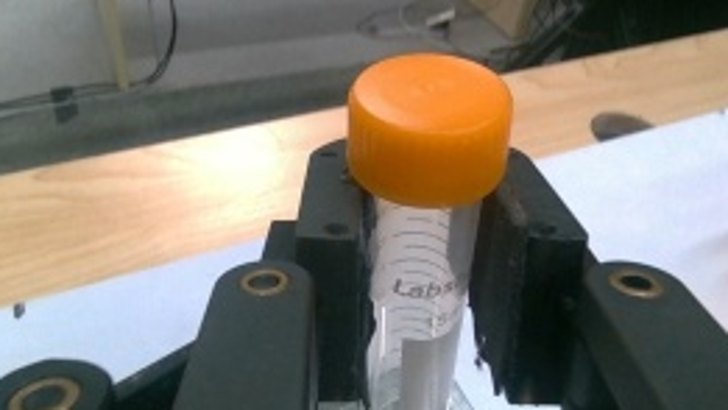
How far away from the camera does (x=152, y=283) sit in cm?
23.9

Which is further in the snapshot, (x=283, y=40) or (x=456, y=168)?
(x=283, y=40)

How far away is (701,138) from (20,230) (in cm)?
36.9

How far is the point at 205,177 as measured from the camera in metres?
0.315

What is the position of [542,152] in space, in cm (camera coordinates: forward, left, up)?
(36.1, -10.6, 3.2)

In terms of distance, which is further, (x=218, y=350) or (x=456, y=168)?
(x=456, y=168)

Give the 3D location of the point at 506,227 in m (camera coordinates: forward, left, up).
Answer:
(0.084, -0.020, -0.003)

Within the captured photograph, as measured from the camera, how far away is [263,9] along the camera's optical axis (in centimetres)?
184.6

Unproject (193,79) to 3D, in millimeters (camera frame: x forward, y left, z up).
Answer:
(1543, 440, 325)

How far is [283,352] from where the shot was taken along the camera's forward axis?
0.199ft

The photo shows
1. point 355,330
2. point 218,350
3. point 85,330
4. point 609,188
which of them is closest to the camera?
point 218,350

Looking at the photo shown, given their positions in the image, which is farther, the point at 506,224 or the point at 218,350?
the point at 506,224

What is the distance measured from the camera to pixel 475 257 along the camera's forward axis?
0.315ft

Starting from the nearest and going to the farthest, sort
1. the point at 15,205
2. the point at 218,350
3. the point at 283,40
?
1. the point at 218,350
2. the point at 15,205
3. the point at 283,40

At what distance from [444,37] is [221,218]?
5.430 ft

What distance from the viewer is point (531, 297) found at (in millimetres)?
80

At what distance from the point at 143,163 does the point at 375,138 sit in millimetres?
260

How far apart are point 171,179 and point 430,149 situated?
0.252 meters

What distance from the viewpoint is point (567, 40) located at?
1.462 meters

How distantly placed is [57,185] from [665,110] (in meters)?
0.378

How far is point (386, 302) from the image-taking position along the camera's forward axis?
9.4cm

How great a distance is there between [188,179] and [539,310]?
25.9cm

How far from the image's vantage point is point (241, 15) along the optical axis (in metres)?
1.814
